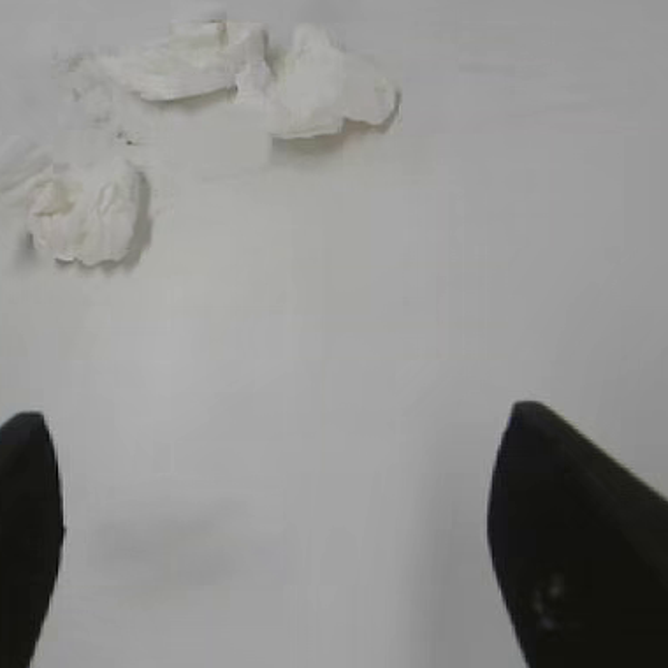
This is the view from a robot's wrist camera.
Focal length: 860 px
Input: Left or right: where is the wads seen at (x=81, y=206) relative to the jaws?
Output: left
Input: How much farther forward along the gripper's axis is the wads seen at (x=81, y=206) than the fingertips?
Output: approximately 22.5 cm
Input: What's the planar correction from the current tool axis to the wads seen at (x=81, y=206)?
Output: left by 7.3 cm; down by 3.3 cm
